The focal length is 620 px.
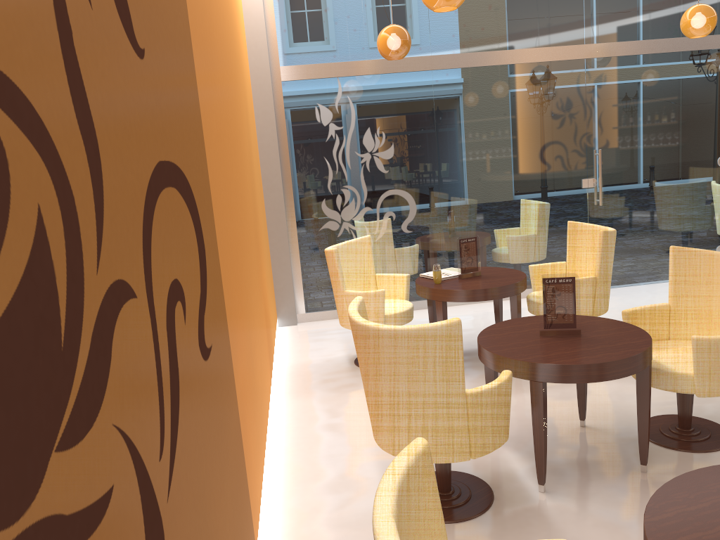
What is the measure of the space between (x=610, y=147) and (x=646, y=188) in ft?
2.05

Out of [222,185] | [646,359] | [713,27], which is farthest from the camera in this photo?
[713,27]

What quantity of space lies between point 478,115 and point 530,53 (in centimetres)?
82

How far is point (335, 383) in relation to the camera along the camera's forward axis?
15.7 ft

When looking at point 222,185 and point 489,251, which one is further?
point 489,251

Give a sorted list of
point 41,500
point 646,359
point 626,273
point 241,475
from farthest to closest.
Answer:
point 626,273
point 646,359
point 241,475
point 41,500

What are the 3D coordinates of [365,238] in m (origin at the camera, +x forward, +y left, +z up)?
(5.42, -0.05, 0.27)

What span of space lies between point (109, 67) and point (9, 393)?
0.71 meters

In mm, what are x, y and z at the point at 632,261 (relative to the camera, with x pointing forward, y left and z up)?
(6983, -3051, 98)

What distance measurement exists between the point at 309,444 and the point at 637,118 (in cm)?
515

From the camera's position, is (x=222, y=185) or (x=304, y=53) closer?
(x=222, y=185)

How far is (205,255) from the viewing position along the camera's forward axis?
207 centimetres

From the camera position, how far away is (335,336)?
607cm

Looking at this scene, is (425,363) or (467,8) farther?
(467,8)

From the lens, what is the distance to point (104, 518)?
882mm

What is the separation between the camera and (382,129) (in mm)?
6437

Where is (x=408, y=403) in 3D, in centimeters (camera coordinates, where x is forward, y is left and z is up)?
(269, -21, -57)

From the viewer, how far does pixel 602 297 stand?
15.5 ft

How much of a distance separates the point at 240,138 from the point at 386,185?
265 centimetres

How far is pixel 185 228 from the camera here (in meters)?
1.76

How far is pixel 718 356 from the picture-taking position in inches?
122

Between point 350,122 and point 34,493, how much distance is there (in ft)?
19.6

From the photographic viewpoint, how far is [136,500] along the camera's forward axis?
1.04 meters
